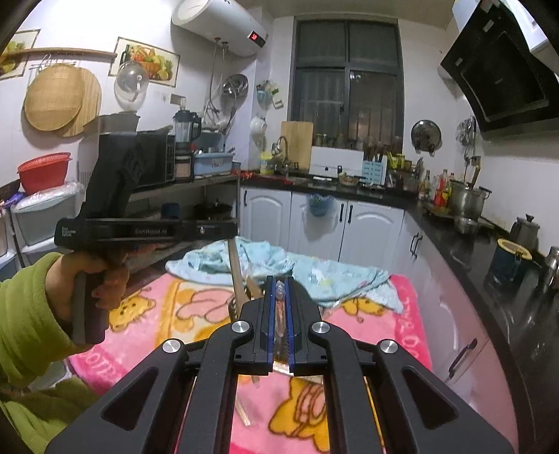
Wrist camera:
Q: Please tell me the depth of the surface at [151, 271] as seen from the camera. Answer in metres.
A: 1.025 metres or so.
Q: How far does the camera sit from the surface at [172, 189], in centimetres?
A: Roughly 108.9 centimetres.
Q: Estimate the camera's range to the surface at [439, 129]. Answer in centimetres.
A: Somewhere near 142.2 centimetres.
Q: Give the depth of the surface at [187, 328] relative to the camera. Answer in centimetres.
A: It's roughly 45.2 centimetres from the lens.
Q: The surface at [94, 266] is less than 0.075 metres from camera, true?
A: no
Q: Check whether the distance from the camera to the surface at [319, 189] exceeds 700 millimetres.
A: yes
